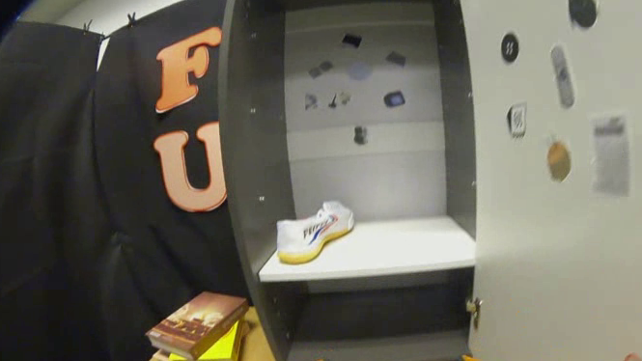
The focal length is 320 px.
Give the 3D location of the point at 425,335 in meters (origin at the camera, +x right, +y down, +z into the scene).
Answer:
(0.176, 0.314, 0.474)

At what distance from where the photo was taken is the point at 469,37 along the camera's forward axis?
14.71 inches

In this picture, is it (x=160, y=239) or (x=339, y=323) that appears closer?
(x=339, y=323)

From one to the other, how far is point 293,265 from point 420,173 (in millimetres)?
360

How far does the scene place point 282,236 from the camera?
469 mm

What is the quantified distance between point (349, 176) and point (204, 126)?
579 millimetres

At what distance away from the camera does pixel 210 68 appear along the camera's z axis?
966mm

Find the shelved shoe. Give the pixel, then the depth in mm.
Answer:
[315, 233], 491 mm

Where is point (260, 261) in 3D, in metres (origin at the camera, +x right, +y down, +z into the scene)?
(-0.099, 0.138, 0.474)

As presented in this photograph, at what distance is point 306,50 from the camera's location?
0.672 m

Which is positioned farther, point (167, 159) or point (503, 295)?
point (167, 159)

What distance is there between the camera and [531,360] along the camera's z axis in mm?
227

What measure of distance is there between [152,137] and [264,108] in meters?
0.689

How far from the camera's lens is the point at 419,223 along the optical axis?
1.998ft

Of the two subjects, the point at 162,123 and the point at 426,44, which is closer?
the point at 426,44

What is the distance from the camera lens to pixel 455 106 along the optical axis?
0.520 m

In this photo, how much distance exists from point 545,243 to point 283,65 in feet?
2.111

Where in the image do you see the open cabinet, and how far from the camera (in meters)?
[252,163], 0.495 meters

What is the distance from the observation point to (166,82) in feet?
3.277
